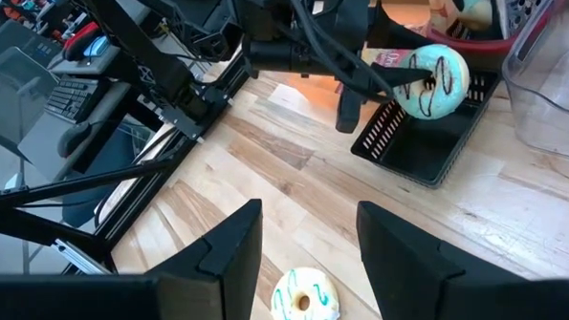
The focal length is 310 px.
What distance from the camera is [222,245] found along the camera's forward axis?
73 millimetres

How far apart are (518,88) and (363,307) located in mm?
319

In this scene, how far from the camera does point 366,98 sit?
1.083 ft

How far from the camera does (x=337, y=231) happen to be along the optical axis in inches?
16.19

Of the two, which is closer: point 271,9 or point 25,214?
point 271,9

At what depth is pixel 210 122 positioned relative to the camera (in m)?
0.683

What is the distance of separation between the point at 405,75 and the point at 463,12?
106mm

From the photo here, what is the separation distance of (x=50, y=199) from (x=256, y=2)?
1.733 feet

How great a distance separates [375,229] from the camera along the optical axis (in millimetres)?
87

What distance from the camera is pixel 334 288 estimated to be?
361mm

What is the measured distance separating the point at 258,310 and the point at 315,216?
0.484 feet

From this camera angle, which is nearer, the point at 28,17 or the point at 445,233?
the point at 445,233

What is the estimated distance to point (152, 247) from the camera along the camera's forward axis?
59.4 cm

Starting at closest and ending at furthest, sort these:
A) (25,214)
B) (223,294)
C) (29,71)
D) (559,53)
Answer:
(223,294), (559,53), (25,214), (29,71)

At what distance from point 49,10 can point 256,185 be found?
373.1 cm

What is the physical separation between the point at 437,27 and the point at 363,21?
6.20 inches

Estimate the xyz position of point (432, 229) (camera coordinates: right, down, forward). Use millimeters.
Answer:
(168, 79, 350)

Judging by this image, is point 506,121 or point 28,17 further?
point 28,17

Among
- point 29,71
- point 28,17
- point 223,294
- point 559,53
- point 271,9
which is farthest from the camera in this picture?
point 28,17

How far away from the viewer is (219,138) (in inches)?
25.78

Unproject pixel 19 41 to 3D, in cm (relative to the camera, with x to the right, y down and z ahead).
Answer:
(-246.7, -110.4, 284.5)

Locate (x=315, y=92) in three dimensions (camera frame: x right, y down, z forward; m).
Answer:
(0.050, -0.110, 0.506)

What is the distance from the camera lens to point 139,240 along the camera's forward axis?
24.82 inches
